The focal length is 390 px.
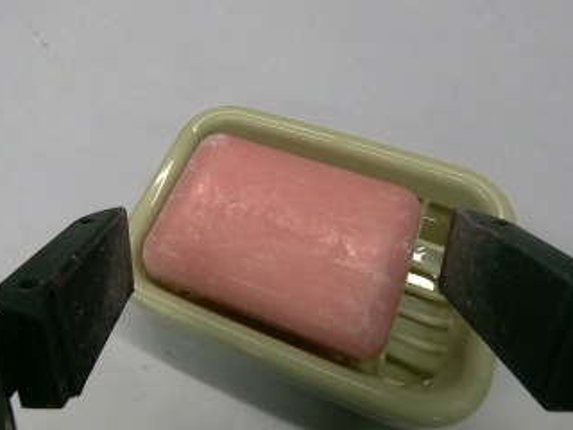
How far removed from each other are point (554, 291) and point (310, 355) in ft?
0.21

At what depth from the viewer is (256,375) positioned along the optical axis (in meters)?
0.14

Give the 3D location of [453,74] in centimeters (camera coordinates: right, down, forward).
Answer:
(8.3, -7.0, 20.2)

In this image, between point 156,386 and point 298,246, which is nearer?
point 298,246

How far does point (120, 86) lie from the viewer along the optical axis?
204mm

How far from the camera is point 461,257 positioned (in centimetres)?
9.5

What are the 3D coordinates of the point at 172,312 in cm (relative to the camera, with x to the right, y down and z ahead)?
(-3.6, 3.1, 12.0)

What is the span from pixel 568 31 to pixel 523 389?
18.2 cm

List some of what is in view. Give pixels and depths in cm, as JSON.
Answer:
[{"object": "pale yellow-green soap dish", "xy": [448, 395], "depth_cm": 10.9}]

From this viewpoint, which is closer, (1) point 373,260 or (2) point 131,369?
(1) point 373,260

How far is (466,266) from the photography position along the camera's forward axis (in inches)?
3.67

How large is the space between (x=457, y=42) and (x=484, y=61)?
0.059ft

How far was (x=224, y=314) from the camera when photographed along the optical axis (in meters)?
0.12

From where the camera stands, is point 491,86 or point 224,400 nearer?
point 224,400

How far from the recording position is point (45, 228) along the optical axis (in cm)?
16.8

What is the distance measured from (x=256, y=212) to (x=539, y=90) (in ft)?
0.53

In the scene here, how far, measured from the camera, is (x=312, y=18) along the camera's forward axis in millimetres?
222

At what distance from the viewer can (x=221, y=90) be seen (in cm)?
20.1
